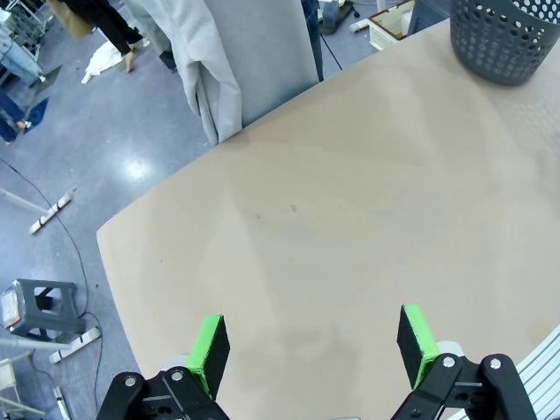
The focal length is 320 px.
- So how much further back is point (26, 240) than point (526, 210), then? Use a full sentence.
- With point (526, 210) set to zero depth, point (26, 240) sits at 1.42 m.
- Would you say point (19, 66) or point (33, 390) is farther from the camera? Use a full sentence.
- Between point (19, 66) and point (33, 390), the object deeper in the scene is point (19, 66).
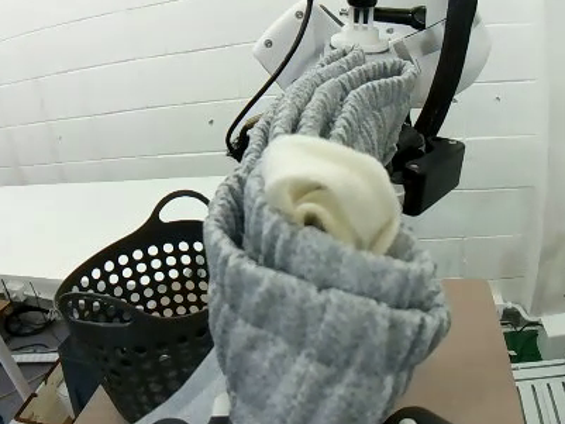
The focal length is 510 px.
- Would you say point (491, 393) or point (234, 216) is farther from the camera? Use a full sentence.
- Between point (491, 393) and point (234, 216), the object deeper in the scene is point (491, 393).
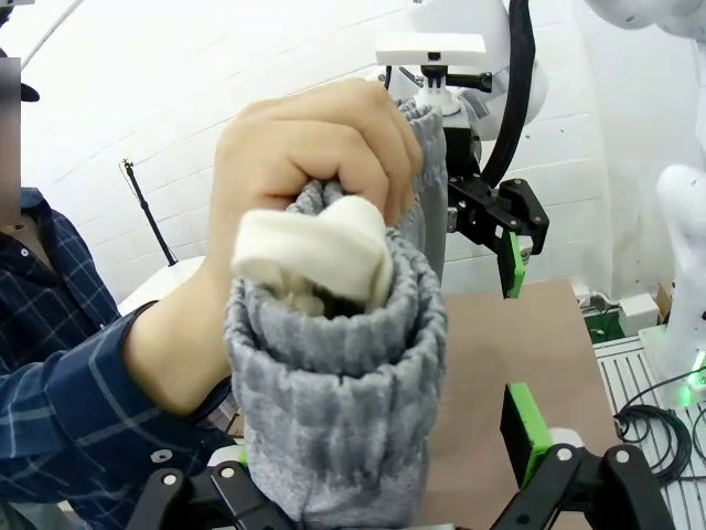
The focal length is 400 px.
- Would you say point (193, 144) or point (658, 119) is farther from the camera? Use a full sentence.
- Between point (193, 144) and point (658, 119), the object deeper in the scene is point (193, 144).
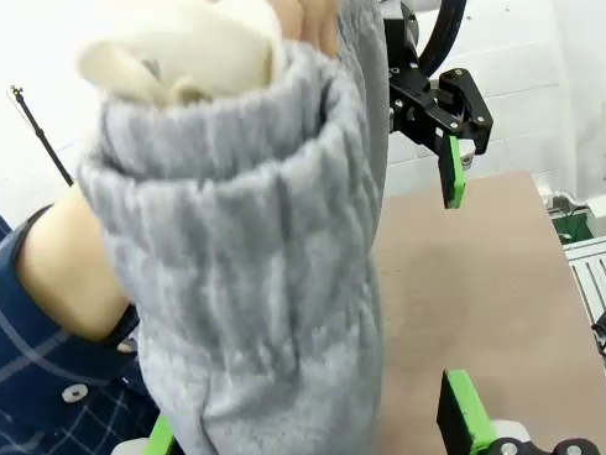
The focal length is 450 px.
- Would you say point (16, 42) or point (417, 216) is farther from the camera? Use a full sentence.
- Between point (16, 42) and point (417, 216), the object deeper in the scene is point (16, 42).
